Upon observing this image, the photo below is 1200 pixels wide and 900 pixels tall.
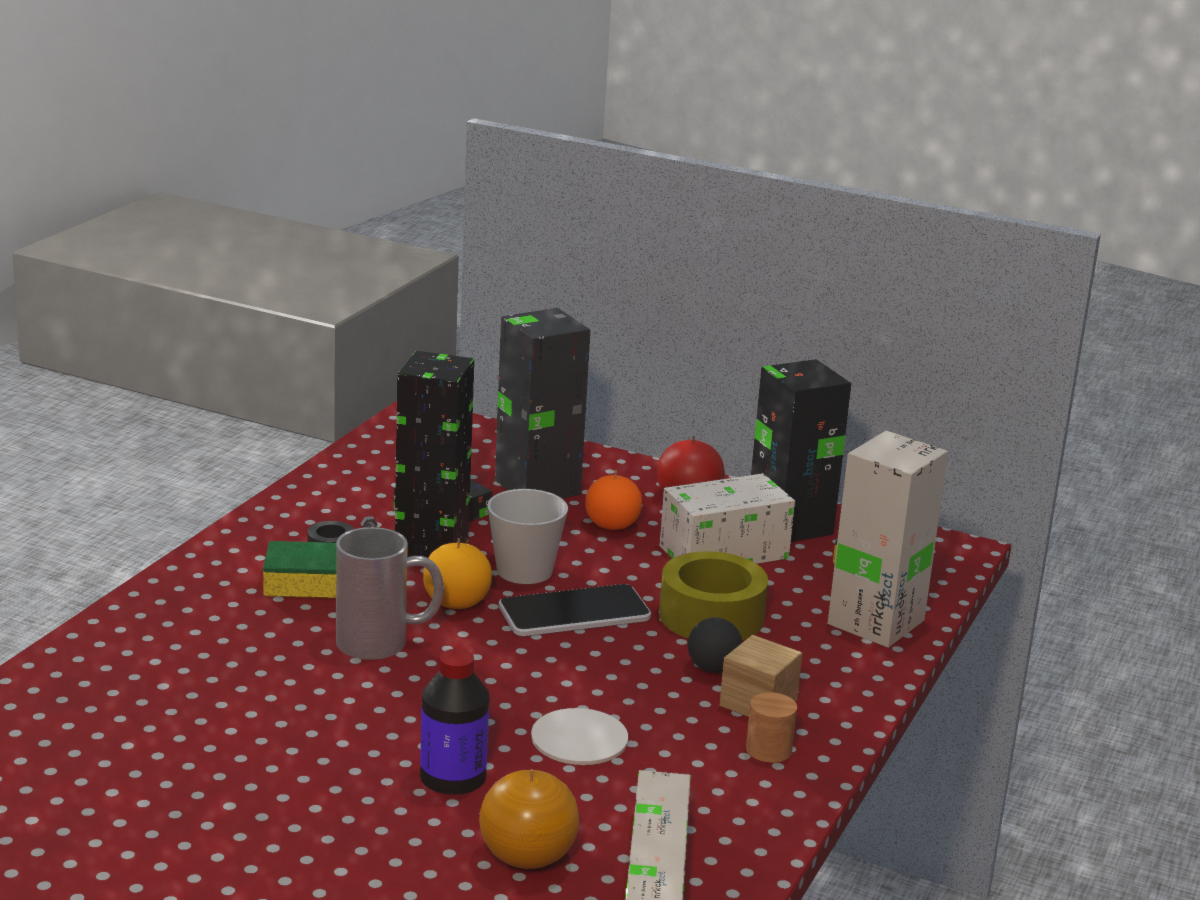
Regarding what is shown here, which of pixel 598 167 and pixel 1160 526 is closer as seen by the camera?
pixel 598 167

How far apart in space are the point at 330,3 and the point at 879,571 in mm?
3111

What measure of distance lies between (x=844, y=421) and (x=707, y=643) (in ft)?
1.248

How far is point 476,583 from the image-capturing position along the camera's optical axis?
6.744ft

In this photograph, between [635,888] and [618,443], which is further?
[618,443]

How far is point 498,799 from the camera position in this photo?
1.665 metres

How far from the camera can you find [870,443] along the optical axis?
80.43 inches

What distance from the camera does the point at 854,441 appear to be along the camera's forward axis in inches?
99.47

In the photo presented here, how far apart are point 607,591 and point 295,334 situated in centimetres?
183.4

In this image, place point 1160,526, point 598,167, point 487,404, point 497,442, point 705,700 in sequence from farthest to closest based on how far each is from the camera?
point 1160,526 > point 487,404 > point 598,167 > point 497,442 > point 705,700

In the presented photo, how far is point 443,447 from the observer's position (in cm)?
210.9

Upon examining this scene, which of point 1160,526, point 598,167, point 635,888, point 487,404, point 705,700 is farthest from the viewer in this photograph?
point 1160,526

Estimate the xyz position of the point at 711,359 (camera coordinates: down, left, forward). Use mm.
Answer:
(-115, -142, 2571)

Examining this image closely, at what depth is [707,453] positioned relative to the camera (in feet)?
7.579

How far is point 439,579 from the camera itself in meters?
1.988

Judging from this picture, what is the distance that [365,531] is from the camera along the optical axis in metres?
1.998

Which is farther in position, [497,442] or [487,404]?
[487,404]

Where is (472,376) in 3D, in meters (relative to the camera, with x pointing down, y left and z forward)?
(-0.078, 0.135, 2.137)

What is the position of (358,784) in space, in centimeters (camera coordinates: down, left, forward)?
(29.6, 21.4, 178.9)

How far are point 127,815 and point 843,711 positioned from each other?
0.678 metres

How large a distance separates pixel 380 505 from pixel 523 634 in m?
0.330

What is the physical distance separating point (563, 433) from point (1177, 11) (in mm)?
3084

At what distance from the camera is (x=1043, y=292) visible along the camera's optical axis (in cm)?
235.3
